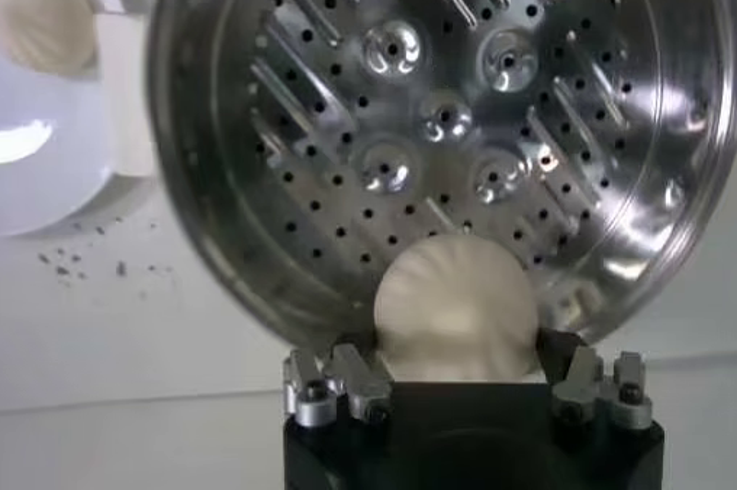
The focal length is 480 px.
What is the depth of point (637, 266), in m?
0.273
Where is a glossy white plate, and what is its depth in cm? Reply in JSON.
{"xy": [38, 135], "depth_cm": 41.2}
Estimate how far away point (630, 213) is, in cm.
30.9
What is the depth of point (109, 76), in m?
0.225
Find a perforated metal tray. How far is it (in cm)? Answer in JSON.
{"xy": [398, 100], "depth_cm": 29.5}
